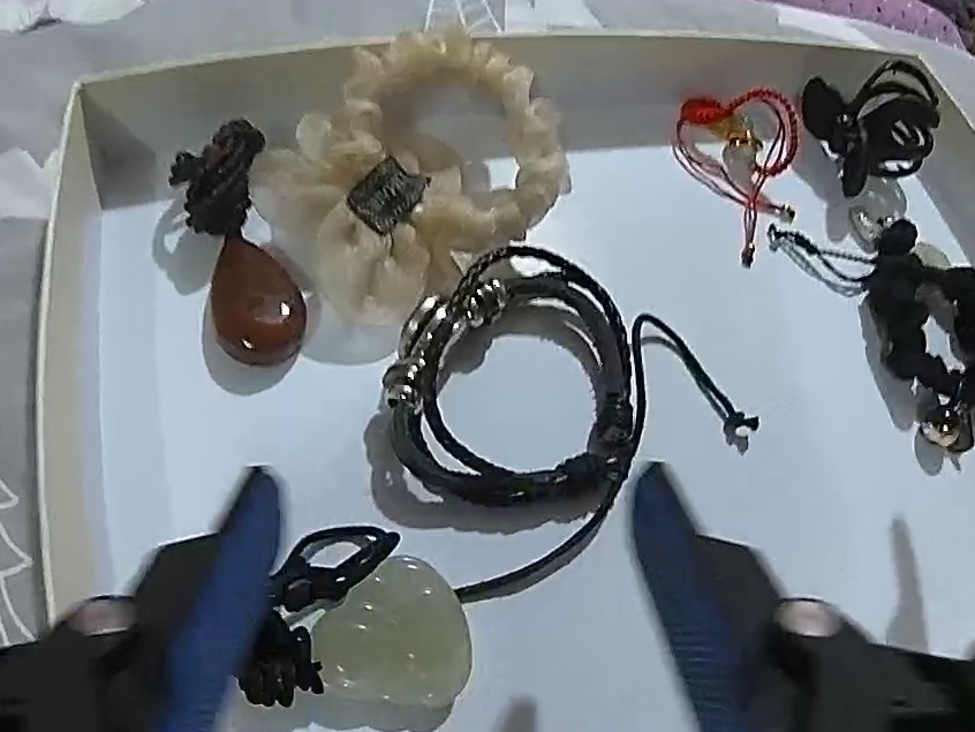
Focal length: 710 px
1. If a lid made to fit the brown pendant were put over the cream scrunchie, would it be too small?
yes
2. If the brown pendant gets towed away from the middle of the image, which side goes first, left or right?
left
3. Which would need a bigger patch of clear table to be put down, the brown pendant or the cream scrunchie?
the cream scrunchie
